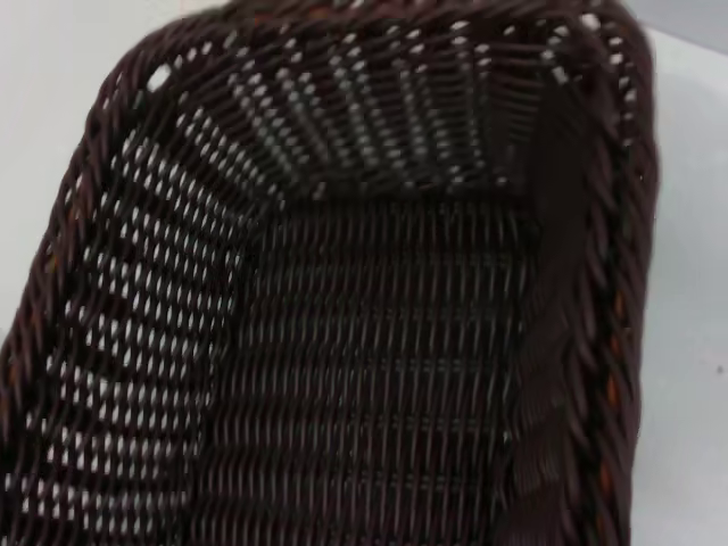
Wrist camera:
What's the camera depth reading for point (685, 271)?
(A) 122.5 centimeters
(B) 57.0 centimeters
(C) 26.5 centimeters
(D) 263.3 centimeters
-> (C) 26.5 centimeters
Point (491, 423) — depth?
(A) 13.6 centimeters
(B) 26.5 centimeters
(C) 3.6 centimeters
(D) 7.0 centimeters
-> (B) 26.5 centimeters
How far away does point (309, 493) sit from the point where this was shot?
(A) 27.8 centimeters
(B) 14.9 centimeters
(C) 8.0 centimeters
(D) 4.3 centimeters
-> (A) 27.8 centimeters
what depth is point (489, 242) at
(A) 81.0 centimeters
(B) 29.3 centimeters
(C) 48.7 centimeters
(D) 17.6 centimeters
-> (B) 29.3 centimeters
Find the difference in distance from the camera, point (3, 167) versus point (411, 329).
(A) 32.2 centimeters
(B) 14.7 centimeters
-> (B) 14.7 centimeters
